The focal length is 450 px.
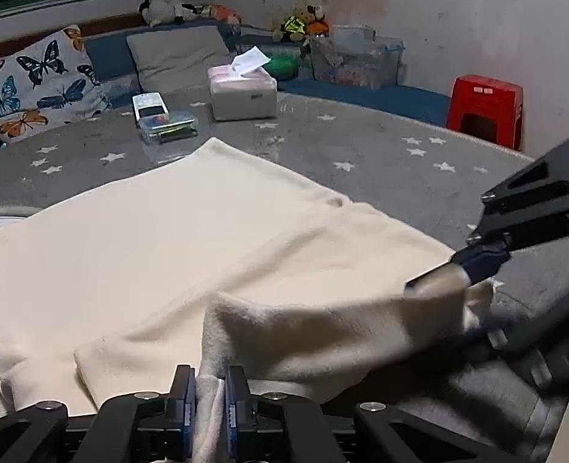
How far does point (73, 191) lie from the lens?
40.1 centimetres

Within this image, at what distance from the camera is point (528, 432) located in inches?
6.85

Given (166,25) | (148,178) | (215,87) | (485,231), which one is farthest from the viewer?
(166,25)

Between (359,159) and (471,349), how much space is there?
28.3 centimetres

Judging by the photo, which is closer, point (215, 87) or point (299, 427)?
point (299, 427)

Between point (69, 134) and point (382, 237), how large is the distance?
494 mm

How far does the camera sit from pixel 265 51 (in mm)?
2434

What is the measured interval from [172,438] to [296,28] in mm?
2601

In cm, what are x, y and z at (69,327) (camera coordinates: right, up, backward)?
(-12.0, -5.3, -22.8)

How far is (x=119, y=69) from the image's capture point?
213.0 centimetres

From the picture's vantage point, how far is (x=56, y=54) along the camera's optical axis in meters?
1.787

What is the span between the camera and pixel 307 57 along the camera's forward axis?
7.531ft

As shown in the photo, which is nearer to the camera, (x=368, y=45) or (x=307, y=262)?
(x=307, y=262)

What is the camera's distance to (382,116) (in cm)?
61.1

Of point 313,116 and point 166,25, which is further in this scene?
point 166,25

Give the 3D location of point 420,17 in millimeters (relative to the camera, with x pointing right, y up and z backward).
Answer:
(723, 1085, -2035)

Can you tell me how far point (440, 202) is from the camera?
1.223 feet

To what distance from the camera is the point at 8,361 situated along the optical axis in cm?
19.3

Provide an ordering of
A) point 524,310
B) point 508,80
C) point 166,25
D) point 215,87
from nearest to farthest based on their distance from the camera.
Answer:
point 524,310 → point 215,87 → point 508,80 → point 166,25

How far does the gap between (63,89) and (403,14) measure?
1.717m

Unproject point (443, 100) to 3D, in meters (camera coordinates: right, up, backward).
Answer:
(0.781, 0.633, -2.013)

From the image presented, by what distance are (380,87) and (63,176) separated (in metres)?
1.972

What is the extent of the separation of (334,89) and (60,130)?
5.528 feet
